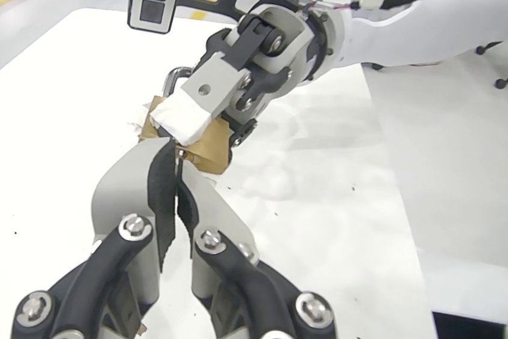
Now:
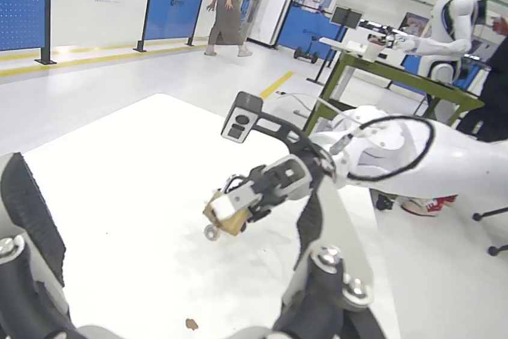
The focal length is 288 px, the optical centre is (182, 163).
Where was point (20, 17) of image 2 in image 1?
out of view
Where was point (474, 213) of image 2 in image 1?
[477, 47]
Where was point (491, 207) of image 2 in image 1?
[494, 37]
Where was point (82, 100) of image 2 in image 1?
[26, 42]
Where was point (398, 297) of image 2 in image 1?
[405, 158]
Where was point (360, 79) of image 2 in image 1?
out of view
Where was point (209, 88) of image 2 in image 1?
out of view
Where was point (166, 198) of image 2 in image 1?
[94, 152]
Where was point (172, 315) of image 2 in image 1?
hidden
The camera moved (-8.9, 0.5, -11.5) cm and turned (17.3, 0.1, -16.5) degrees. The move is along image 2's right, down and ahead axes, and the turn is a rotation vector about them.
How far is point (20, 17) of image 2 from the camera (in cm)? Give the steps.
In image 1: out of view, so can't triangulate
Depth by eye ≈ 221.5 cm
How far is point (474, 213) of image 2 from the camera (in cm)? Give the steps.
In image 1: (477, 47)
Lens distortion: too large to triangulate
Depth by eye ≈ 205.4 cm
